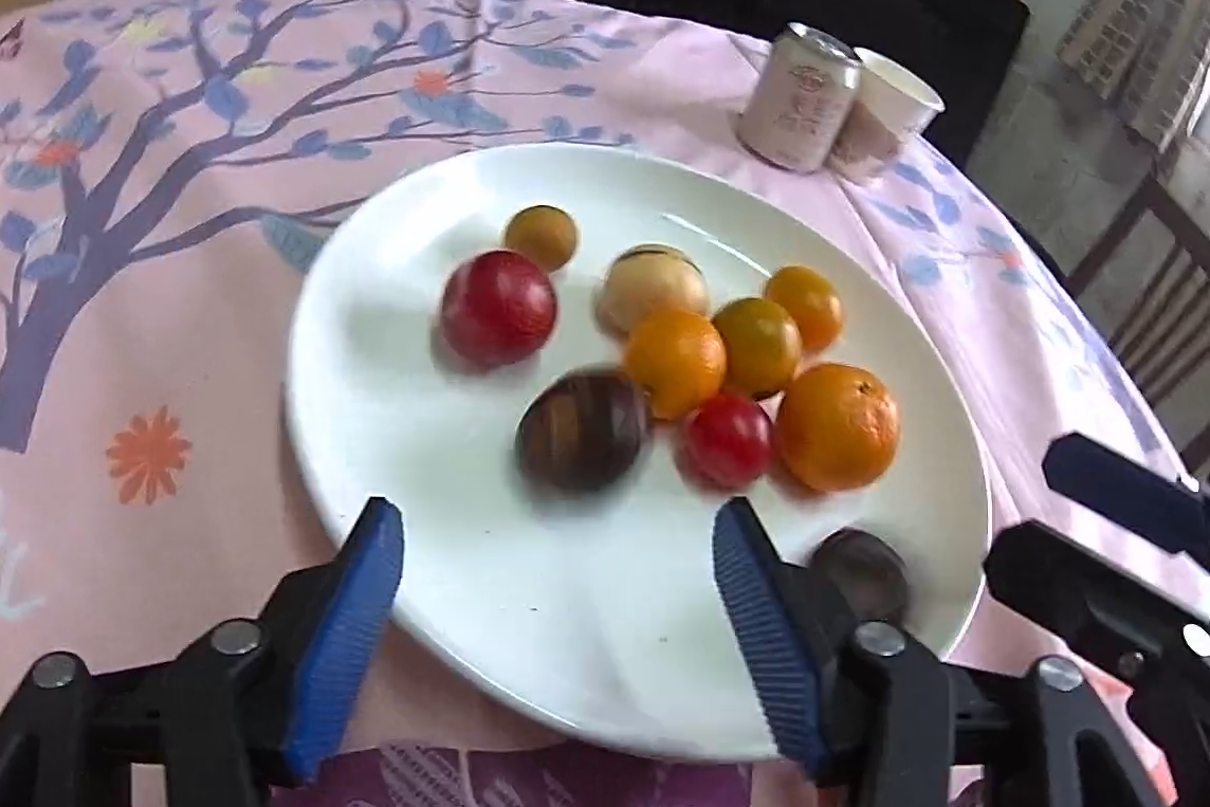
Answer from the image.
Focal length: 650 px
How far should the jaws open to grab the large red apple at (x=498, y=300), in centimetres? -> Something like 4 centimetres.
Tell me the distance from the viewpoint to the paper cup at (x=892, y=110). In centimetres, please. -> 38 centimetres, roughly.
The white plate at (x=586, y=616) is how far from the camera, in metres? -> Maybe 0.17 metres.
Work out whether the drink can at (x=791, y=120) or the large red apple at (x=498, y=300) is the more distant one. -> Farther: the drink can
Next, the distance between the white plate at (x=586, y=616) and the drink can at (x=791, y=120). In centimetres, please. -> About 35 centimetres apart.
